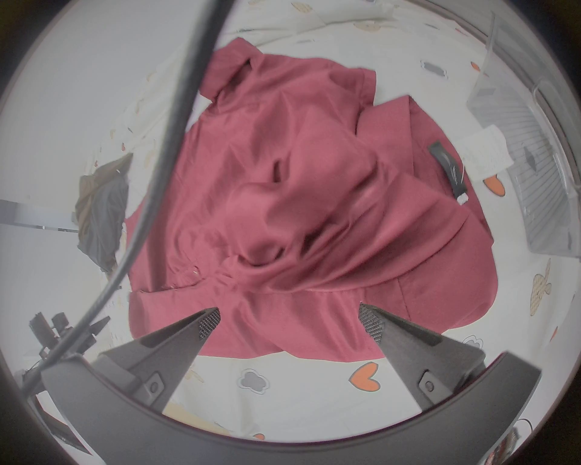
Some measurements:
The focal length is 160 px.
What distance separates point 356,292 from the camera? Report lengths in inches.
4.4 inches
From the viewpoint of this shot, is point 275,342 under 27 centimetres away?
yes
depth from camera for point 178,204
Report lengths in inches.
8.7 inches
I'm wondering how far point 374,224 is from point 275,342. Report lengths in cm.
13.7 centimetres
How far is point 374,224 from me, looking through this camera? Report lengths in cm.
11.1 centimetres
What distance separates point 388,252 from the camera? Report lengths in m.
0.108 metres
